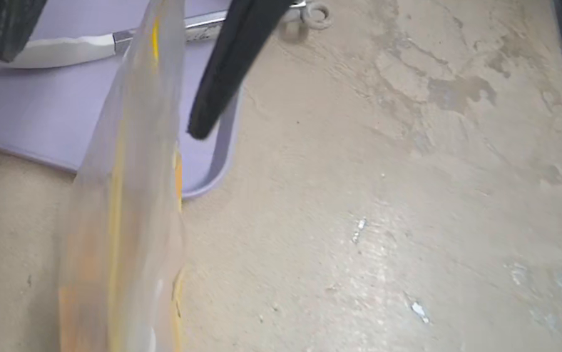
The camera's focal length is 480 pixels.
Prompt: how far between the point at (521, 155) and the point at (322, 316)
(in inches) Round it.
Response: Approximately 7 inches.

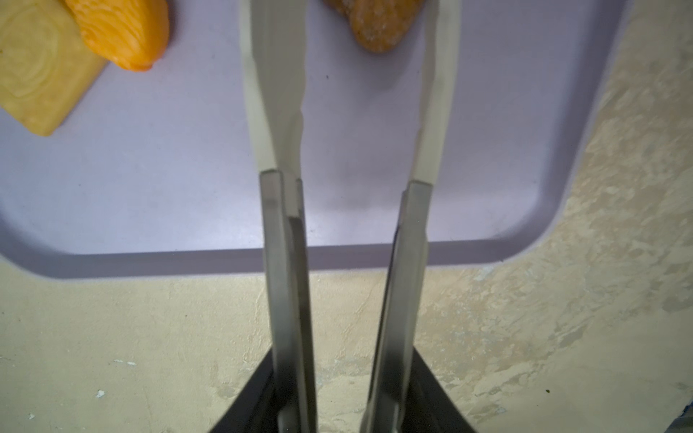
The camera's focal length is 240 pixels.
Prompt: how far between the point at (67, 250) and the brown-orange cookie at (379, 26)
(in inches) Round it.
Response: Approximately 8 inches.

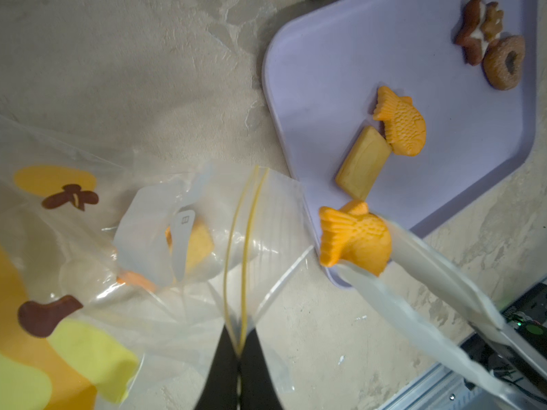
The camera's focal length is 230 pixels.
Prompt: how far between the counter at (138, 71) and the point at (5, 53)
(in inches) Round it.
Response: Approximately 3 inches.

